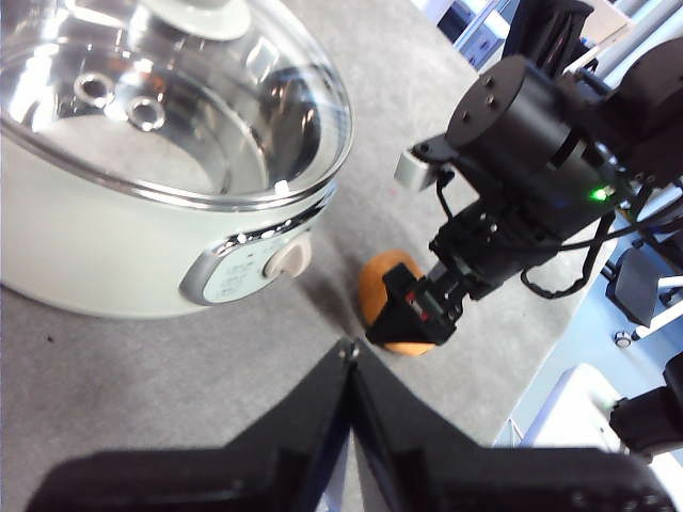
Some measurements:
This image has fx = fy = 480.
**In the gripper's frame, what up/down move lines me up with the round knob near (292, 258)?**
down by 38 mm

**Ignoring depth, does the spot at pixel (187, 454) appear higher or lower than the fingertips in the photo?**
lower

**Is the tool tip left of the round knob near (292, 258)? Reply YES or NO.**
NO

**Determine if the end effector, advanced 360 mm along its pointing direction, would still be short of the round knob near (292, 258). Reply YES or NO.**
NO

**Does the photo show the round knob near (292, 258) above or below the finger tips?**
above

